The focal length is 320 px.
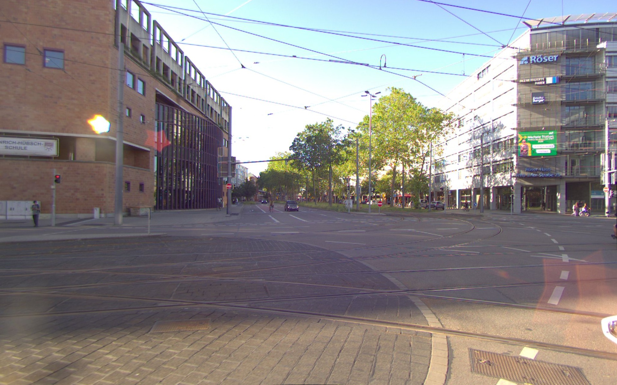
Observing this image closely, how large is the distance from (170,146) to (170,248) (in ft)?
101

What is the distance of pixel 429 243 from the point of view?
10.9 m

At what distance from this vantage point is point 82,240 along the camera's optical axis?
1064cm

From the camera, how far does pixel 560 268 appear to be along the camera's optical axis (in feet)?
23.2

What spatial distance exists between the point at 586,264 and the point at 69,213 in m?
31.6

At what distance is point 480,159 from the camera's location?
4669 cm

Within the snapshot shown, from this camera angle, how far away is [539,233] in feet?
48.0

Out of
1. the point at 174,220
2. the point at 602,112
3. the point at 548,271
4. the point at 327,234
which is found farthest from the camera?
the point at 602,112

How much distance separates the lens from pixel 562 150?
143ft

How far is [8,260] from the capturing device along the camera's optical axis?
719cm

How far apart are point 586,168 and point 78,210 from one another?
60377mm

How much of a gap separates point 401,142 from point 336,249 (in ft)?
140

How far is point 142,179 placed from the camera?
31.9 meters

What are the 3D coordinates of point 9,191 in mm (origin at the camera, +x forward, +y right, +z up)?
(24339, -23158, 223)

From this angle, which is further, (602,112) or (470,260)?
(602,112)

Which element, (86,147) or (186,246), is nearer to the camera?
(186,246)

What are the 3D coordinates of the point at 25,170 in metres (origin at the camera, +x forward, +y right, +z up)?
(24.64, -22.26, 1.83)

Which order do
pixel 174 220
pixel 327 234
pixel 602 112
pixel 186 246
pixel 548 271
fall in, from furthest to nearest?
pixel 602 112, pixel 174 220, pixel 327 234, pixel 186 246, pixel 548 271

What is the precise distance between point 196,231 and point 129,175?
2007cm

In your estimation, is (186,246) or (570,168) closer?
(186,246)

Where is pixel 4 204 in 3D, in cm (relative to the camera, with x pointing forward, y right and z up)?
(2395, -2315, -68)

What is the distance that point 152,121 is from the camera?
110 ft

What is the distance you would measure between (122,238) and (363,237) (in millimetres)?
8852
